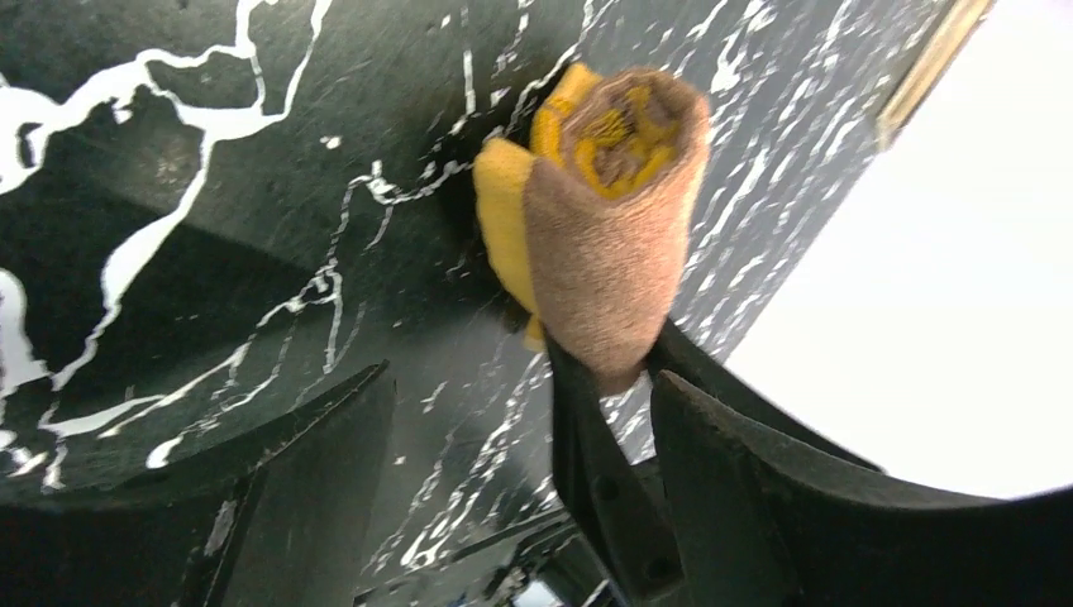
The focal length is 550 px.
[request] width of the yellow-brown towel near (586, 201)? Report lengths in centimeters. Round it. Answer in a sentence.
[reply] Measured across, the yellow-brown towel near (586, 201) comes to 6 centimeters.
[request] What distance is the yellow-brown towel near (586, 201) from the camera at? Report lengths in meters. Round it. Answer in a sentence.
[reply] Measured from the camera, the yellow-brown towel near (586, 201) is 0.14 meters away.
